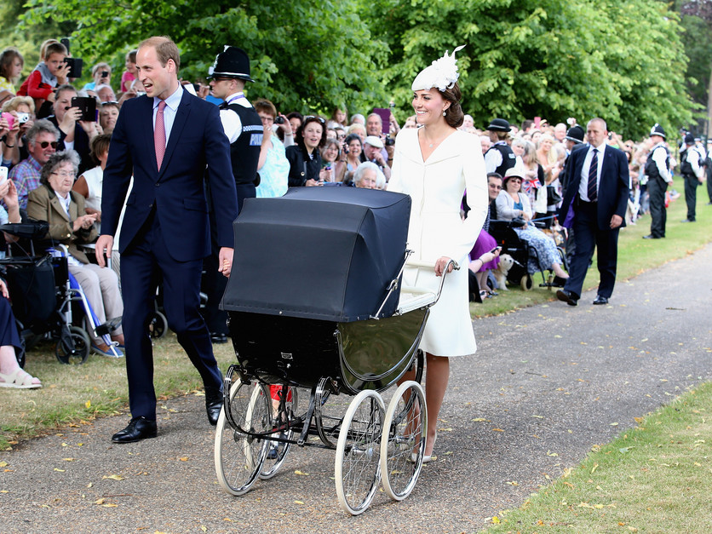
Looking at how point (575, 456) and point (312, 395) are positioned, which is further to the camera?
point (575, 456)

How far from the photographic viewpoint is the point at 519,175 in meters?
13.5

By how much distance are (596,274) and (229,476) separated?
11075 mm

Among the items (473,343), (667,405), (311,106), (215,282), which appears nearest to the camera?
(473,343)

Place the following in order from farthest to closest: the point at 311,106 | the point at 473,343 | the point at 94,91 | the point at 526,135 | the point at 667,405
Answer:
the point at 526,135
the point at 311,106
the point at 94,91
the point at 667,405
the point at 473,343

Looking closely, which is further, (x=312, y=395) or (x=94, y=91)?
(x=94, y=91)

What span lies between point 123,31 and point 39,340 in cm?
794

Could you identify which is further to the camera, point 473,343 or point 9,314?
point 9,314

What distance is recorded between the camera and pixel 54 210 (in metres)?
8.56

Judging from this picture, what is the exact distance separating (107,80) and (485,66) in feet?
56.3

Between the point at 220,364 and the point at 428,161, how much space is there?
3210 millimetres

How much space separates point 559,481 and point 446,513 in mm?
822

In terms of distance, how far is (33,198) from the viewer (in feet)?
28.0

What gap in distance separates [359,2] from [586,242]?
11362 millimetres

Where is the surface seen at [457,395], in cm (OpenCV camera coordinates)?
(78, 99, 732)

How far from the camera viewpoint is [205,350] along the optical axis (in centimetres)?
608

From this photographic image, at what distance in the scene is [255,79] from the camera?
13.8m

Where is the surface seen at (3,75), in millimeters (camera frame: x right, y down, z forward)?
(-4220, -2296, 11338)

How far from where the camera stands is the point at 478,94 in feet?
89.2

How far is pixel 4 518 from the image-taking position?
14.8 ft

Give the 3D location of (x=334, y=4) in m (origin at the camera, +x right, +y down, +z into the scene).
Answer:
(-0.34, -4.09, 14.80)

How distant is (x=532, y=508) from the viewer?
189 inches

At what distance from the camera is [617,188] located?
40.4 feet
